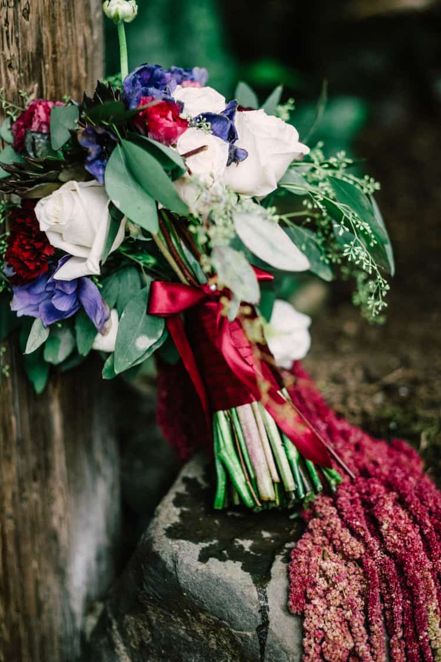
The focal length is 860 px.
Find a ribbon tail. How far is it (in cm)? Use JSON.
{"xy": [189, 360], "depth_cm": 66.5}
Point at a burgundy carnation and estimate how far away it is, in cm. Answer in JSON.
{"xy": [26, 245], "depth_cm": 61.6}
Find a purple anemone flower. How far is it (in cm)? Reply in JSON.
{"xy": [59, 299], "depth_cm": 62.4}
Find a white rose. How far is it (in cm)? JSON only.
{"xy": [79, 226], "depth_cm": 59.2}
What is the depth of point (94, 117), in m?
0.58
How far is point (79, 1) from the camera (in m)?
0.68
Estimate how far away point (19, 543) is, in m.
0.74
